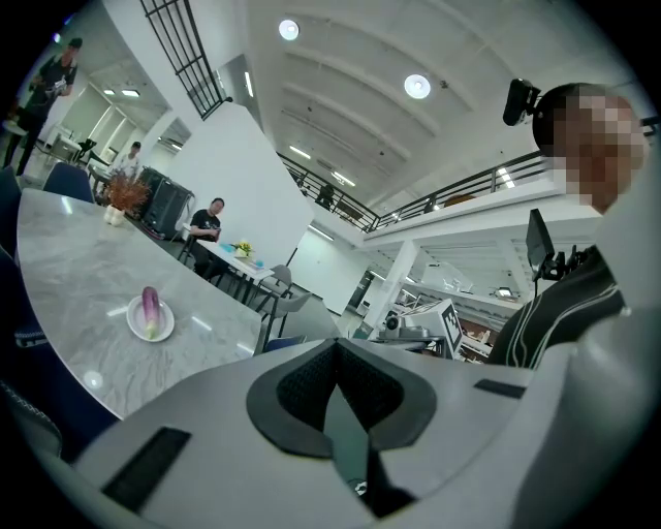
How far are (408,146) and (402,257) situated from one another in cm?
446.4

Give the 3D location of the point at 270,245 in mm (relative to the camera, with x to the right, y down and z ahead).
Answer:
(-1303, -371, 3116)

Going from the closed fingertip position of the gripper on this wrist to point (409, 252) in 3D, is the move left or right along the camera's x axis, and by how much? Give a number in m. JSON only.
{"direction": "right", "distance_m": 1.421}

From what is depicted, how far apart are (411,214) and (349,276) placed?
3.20 m

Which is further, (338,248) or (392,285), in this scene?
(338,248)

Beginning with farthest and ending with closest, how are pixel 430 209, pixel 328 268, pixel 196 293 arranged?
pixel 328 268, pixel 430 209, pixel 196 293

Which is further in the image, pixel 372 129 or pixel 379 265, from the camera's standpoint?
pixel 379 265

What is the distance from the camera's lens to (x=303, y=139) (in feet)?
20.18

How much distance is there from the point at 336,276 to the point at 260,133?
505.7 cm

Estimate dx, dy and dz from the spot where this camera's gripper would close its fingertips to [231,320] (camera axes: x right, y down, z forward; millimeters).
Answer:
(-387, 163, 400)

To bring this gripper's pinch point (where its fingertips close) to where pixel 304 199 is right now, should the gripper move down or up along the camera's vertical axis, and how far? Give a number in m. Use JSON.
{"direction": "up", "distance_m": 1.471}

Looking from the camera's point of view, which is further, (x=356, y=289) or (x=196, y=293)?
(x=356, y=289)

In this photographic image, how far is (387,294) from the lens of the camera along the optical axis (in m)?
2.65

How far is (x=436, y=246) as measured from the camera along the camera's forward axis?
2882 mm

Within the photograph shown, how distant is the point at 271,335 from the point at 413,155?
671.0 centimetres

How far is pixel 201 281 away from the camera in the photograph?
0.61 metres

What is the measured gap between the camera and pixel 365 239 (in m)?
5.13

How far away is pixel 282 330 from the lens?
1.98 meters

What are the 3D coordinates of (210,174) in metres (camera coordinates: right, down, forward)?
(-2.710, -1.974, 2.661)

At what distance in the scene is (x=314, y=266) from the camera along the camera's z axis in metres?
5.66

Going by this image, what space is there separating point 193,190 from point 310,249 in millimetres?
3934

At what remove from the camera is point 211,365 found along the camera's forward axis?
0.28 meters

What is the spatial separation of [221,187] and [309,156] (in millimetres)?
5646

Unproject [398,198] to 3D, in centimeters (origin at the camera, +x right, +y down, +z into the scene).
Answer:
(268.8, -265.3, 591.7)

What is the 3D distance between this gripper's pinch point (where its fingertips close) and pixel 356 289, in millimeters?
6228

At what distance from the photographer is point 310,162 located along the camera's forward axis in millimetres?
6919

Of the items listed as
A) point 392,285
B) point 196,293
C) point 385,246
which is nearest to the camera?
point 196,293
